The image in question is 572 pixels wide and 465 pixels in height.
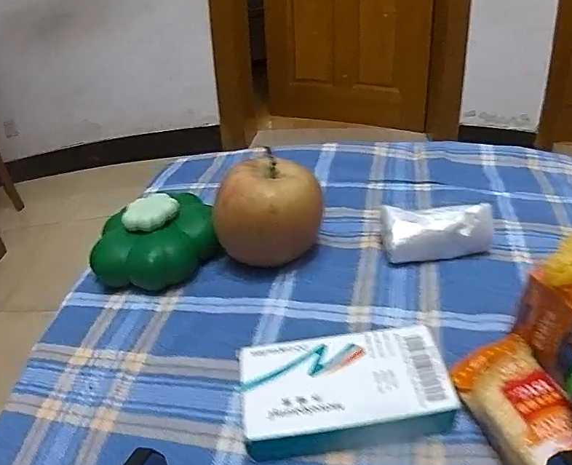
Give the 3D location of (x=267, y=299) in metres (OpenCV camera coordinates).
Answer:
(-0.011, 0.038, 0.255)

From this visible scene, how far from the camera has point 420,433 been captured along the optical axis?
166 millimetres

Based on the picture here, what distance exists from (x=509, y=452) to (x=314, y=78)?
2106 mm

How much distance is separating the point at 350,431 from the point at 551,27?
1.87 m

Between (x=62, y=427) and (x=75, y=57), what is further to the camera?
(x=75, y=57)

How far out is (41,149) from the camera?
6.495 ft

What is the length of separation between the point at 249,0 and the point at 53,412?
7.639ft

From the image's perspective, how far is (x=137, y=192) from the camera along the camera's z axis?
172.4 centimetres

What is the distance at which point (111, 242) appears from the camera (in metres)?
0.28

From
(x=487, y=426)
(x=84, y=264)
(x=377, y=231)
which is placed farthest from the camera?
(x=84, y=264)

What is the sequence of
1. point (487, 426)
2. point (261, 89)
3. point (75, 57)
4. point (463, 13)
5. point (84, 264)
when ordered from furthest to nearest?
point (261, 89) > point (75, 57) > point (463, 13) > point (84, 264) > point (487, 426)

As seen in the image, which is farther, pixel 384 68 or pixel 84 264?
pixel 384 68

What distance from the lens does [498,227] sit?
30.0 cm

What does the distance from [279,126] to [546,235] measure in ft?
6.38

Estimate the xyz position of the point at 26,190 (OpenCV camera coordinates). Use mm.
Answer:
(-1307, -273, 1985)

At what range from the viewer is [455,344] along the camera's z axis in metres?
0.21

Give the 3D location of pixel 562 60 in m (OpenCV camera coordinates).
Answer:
(1.089, -0.783, 1.515)

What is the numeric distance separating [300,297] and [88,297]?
0.14 metres

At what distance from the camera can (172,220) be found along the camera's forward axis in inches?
11.52

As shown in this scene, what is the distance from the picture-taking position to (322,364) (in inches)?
7.29

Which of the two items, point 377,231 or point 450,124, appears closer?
point 377,231

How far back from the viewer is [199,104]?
1833 millimetres

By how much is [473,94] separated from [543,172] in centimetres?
148.0
